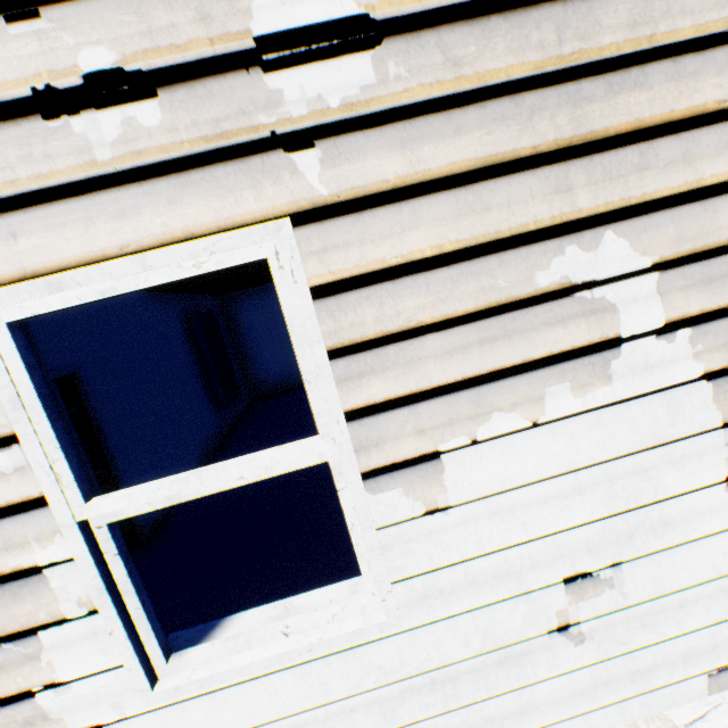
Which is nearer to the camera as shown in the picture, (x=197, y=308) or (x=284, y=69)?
(x=284, y=69)

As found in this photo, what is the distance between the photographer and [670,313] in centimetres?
136

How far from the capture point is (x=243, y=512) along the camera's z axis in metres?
4.61

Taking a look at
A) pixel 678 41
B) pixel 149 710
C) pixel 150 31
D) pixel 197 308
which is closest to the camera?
pixel 150 31

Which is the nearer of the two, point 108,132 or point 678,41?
point 108,132

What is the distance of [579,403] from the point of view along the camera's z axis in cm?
139

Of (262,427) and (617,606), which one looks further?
(262,427)

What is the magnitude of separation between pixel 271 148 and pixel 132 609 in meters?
1.73

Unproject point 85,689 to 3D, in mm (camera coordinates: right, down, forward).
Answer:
(-1052, 1233, 1377)

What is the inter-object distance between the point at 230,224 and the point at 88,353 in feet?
14.5

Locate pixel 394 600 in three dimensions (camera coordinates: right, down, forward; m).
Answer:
(0.12, 0.93, 1.43)

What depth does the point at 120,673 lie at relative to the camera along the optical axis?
54.3 inches

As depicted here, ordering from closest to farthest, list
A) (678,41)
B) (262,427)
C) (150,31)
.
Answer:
(150,31), (678,41), (262,427)

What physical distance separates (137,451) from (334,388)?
15.7ft

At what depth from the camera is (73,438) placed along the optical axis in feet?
4.55

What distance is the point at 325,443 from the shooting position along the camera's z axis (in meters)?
1.30

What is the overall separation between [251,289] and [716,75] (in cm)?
1060

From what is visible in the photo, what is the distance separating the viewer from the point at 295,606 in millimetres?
1643

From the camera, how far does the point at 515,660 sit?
1.56 meters

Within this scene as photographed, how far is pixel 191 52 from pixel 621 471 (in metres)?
2.08

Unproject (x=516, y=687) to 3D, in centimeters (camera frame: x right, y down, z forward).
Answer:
(67, 141, 158)

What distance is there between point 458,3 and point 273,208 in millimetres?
843

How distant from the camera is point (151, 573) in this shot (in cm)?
385
